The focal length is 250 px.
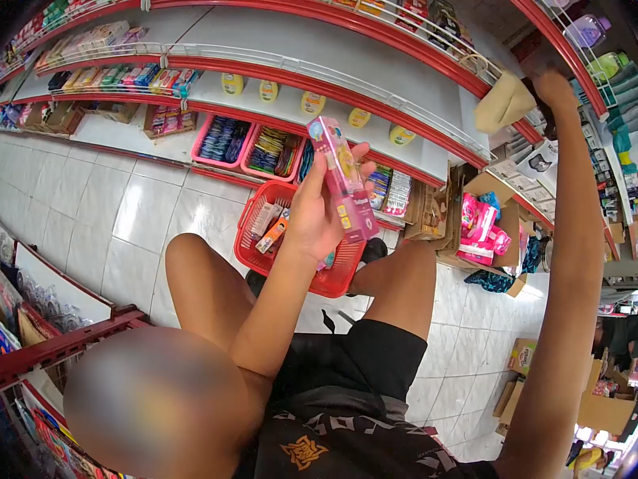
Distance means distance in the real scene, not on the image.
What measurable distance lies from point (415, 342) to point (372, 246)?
58.9cm

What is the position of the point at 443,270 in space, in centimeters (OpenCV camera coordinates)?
(64.6, 16.2, 114.7)

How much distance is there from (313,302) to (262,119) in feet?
2.275

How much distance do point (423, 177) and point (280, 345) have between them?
0.667 meters

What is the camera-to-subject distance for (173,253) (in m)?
0.405

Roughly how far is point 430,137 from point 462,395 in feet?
4.953

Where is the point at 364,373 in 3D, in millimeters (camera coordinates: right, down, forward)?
(88, 259, 416)

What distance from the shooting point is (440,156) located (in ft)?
2.388

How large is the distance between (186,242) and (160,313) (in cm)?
61.8

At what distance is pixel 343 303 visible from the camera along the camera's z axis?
3.300 feet

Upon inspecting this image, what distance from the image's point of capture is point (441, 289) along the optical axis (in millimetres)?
1138

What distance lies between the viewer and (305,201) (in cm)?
27.8

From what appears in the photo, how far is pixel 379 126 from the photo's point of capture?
67.7cm

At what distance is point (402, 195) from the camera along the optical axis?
0.945 meters

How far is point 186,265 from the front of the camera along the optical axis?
39.5 centimetres

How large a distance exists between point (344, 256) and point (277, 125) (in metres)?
0.563

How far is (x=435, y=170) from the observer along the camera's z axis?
2.376 feet

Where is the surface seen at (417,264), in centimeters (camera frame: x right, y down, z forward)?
(22.2, 5.6, 52.0)
